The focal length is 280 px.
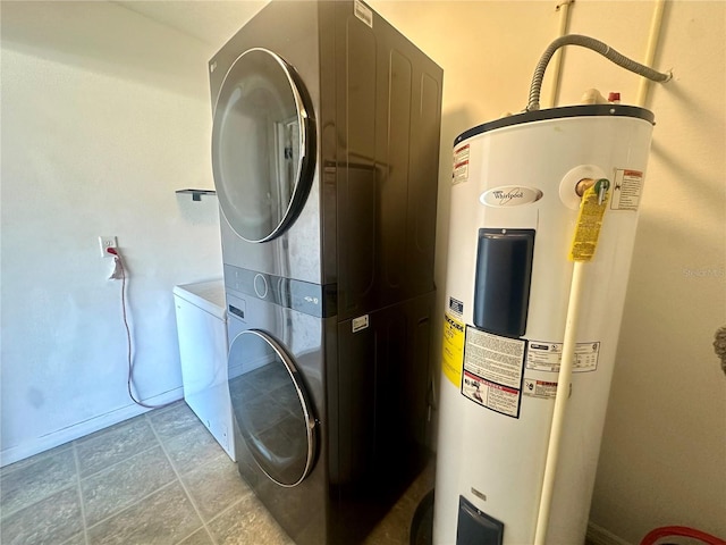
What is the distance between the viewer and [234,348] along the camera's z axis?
1.14 meters

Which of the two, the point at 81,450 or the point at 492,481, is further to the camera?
the point at 81,450

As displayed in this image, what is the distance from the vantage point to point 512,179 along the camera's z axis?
0.61m

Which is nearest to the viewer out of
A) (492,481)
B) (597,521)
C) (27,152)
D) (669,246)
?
(492,481)

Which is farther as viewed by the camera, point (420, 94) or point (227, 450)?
point (227, 450)

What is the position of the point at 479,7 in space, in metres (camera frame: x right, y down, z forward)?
(0.47, -1.07, 1.15)

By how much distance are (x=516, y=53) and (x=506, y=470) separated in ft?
4.56

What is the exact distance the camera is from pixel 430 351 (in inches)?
54.4

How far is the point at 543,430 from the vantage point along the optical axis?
65cm

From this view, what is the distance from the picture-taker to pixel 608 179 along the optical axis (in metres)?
0.56

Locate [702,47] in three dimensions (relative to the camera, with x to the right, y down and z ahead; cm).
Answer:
(92, -61, 77)

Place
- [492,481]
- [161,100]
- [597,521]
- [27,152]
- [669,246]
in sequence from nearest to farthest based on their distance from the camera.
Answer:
[492,481] → [669,246] → [597,521] → [27,152] → [161,100]

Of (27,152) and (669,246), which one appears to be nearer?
(669,246)

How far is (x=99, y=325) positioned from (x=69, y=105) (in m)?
1.21

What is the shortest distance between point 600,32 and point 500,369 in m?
1.10

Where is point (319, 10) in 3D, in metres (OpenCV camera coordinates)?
(-0.11, -0.64, 0.69)

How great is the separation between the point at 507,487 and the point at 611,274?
1.85 ft

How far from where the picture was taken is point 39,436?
1.54 meters

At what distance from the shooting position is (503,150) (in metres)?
0.62

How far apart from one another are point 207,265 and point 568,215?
2173 mm

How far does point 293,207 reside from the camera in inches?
31.0

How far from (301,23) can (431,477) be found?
1871 mm

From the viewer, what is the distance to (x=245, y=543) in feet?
3.62
